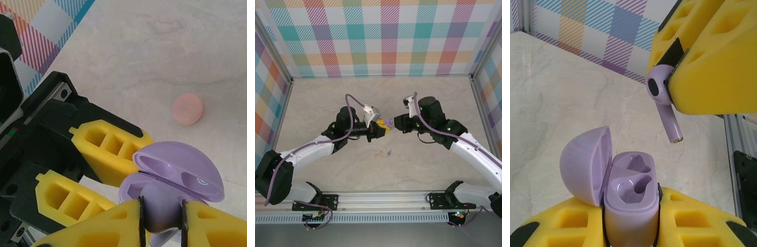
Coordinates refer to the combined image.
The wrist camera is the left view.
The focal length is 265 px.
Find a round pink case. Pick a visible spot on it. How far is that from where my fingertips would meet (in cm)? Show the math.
Where the fingertips would meet: pixel (163, 215), depth ≈ 9.3 cm
Round pink case: pixel (187, 109), depth ≈ 39.0 cm
Forward = object depth − fingertip depth = 39.0 − 9.3 = 29.7 cm
Right of the fingertips ≈ 4.0 cm
Down from the fingertips ≈ -4.4 cm
Straight-line distance = √(forward² + right² + down²) = √(29.7² + 4.0² + (-4.4)²) = 30.3 cm
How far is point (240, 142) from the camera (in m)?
0.353
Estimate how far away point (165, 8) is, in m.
0.543
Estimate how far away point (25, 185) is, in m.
0.127
